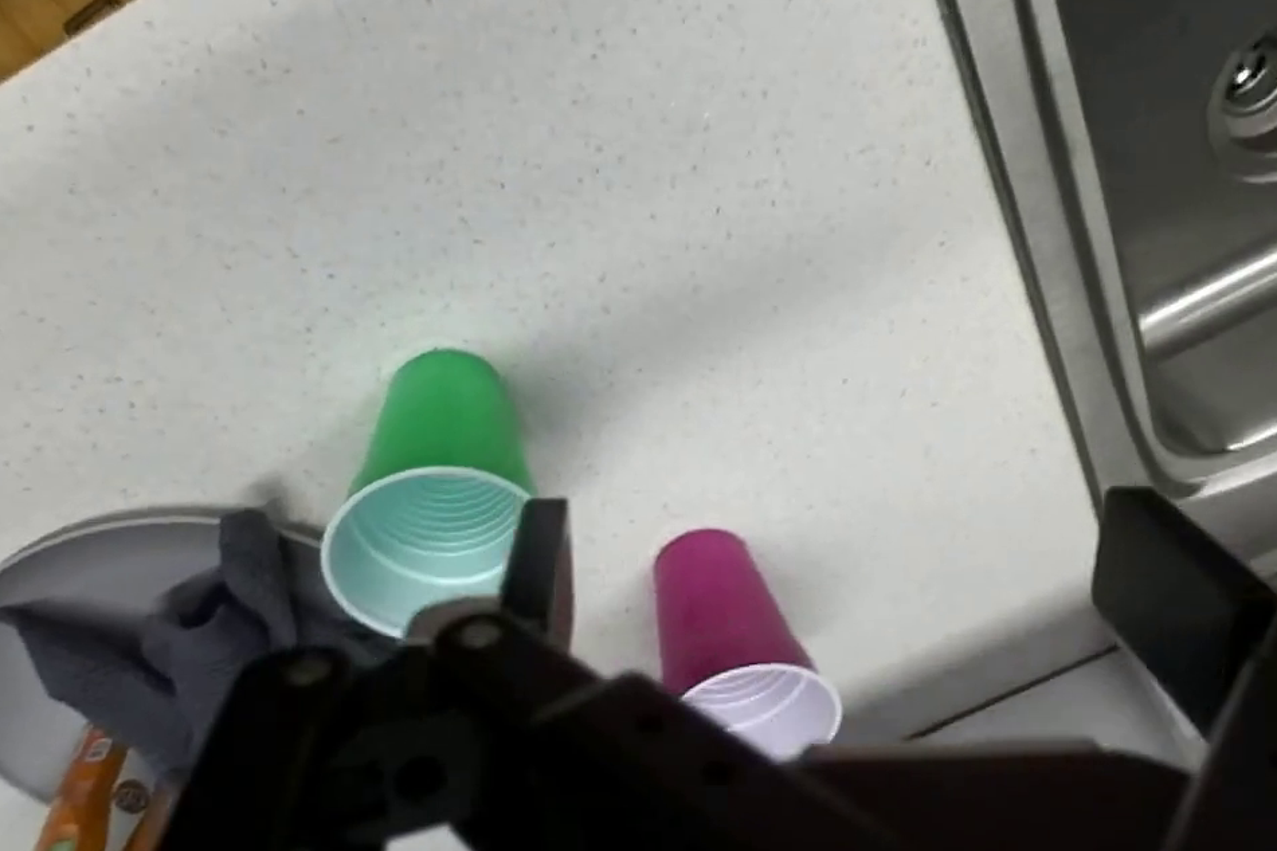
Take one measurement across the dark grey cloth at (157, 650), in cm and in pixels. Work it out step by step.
True size ~ 13.3 cm
Edges: (67, 704), (290, 573)
Size in pixels = sqrt((290 - 67)**2 + (704 - 573)**2) = 259 px
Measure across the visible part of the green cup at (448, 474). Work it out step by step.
True size ~ 13.1 cm
Edges: (380, 631), (495, 370)
Size in pixels = sqrt((495 - 380)**2 + (631 - 370)**2) = 285 px
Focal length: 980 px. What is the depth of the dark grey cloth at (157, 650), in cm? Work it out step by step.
Distance from the camera = focal length * true size / size in pixels = 980 * 13.3 / 259 = 50.3 cm
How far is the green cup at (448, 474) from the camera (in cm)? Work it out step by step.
Distance from the camera = focal length * true size / size in pixels = 980 * 13.1 / 285 = 45.0 cm
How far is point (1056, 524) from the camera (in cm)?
60.3
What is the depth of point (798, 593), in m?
0.601
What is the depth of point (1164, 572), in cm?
14.0
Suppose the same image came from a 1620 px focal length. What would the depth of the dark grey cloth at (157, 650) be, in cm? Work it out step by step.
Distance from the camera = focal length * true size / size in pixels = 1620 * 13.3 / 259 = 83.2 cm
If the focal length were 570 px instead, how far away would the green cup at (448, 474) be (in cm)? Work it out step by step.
Distance from the camera = focal length * true size / size in pixels = 570 * 13.1 / 285 = 26.2 cm
